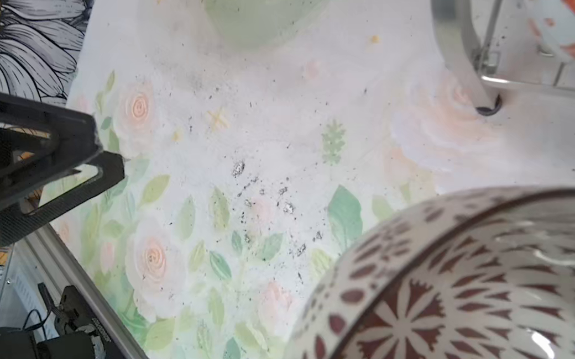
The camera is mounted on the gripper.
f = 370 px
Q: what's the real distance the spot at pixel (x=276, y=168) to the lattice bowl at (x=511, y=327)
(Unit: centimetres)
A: 24.3
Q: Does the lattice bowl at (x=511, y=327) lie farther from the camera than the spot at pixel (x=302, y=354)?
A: yes
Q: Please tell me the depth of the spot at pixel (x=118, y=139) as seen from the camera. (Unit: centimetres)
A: 48.9
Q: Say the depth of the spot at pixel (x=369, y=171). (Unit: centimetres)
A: 29.5
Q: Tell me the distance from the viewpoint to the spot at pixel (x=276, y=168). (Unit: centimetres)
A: 34.5
